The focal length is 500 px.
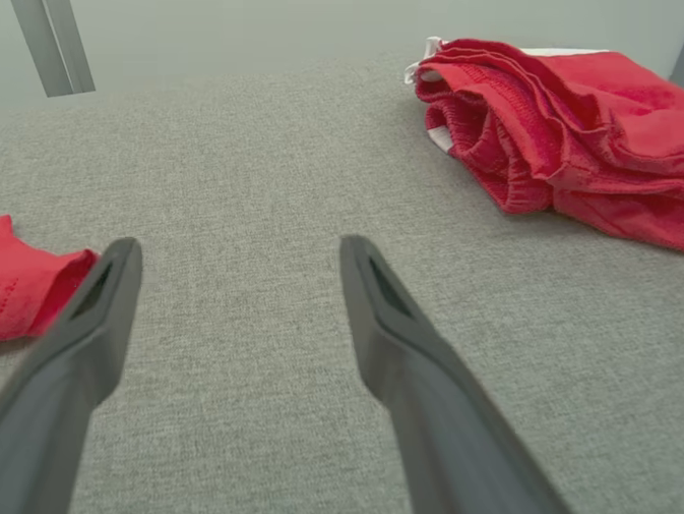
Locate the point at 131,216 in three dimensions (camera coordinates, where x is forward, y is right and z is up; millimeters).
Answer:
(245, -108, 20)

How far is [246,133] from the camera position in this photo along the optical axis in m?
0.313

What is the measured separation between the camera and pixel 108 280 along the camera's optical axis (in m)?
0.087

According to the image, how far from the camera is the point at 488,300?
0.224 m

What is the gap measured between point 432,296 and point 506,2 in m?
0.692

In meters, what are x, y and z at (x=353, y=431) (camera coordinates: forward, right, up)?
(0.179, 0.003, -0.058)

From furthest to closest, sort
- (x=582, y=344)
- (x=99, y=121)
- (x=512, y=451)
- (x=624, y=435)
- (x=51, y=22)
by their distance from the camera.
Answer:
(x=51, y=22) > (x=99, y=121) > (x=582, y=344) > (x=624, y=435) > (x=512, y=451)

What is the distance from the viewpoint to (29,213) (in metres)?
0.243

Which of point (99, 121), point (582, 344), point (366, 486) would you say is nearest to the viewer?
point (366, 486)

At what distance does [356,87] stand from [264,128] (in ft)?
0.306

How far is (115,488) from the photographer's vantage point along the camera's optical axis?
156 millimetres

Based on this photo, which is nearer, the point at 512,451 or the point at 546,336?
the point at 512,451

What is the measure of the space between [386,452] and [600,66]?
285 millimetres

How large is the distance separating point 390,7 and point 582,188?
1.891ft

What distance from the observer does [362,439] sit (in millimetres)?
178

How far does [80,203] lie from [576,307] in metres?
0.238

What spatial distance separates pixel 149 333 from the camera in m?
0.195

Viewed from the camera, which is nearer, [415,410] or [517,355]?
[415,410]

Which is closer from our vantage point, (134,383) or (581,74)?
(134,383)

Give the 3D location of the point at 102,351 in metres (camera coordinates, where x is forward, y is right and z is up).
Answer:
(0.078, -0.039, -0.016)

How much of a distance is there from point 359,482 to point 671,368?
0.400 feet

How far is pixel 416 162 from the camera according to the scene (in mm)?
294

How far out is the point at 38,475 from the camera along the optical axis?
5.7 centimetres
